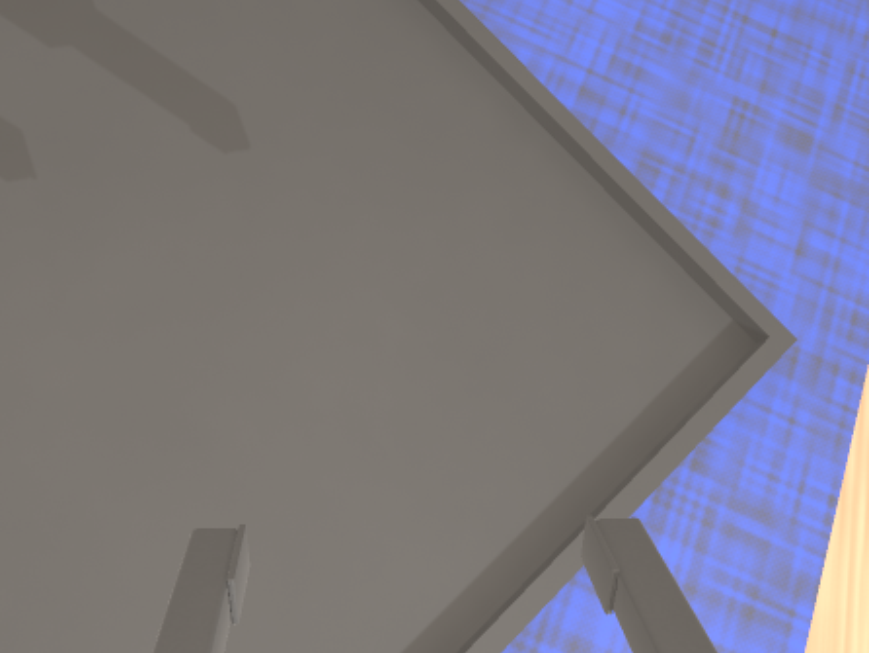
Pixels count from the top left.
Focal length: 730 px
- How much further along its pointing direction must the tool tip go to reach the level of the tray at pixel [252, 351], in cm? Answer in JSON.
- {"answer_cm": 11.0}
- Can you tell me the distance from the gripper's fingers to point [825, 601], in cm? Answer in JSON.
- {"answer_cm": 19.1}
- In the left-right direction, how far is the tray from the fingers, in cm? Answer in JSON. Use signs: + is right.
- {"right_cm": -4.6}
